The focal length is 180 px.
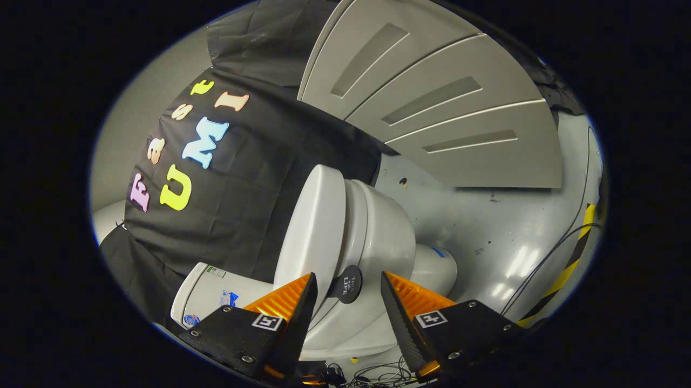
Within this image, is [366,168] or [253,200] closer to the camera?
[253,200]

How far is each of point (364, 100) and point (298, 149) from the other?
33.36 inches

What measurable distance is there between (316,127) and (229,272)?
3.396ft

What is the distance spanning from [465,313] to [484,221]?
1.203ft

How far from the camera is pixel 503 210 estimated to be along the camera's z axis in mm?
281

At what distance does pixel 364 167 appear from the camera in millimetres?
1143

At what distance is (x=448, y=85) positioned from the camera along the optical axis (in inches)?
5.43

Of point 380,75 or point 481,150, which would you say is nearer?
point 380,75

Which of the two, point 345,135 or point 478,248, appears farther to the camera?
point 345,135

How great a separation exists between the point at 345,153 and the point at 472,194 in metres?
0.865

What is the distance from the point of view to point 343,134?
1.097 metres

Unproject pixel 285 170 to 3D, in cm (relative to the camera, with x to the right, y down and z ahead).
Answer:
(-38.4, -20.8, 96.7)

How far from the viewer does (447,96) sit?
0.159m

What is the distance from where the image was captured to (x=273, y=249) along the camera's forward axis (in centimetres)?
90.8

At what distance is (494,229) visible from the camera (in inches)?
11.44

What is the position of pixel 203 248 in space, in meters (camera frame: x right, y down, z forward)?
(-0.896, 0.327, 0.753)

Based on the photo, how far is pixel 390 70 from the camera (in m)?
0.151
